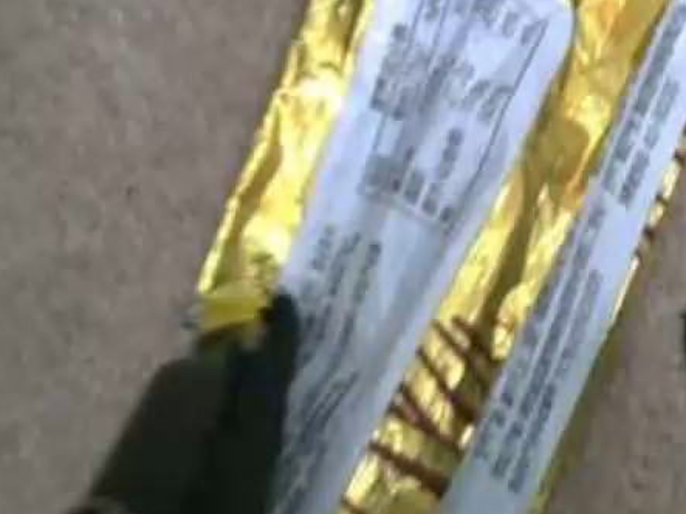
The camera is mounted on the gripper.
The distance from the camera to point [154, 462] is 3 in.
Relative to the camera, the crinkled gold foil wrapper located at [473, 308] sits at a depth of 5 in.
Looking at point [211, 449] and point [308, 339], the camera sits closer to point [211, 449].
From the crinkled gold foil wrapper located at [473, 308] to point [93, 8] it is 3 in.
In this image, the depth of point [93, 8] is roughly 5 in.
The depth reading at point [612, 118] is 5 in.
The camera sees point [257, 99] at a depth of 5 in.
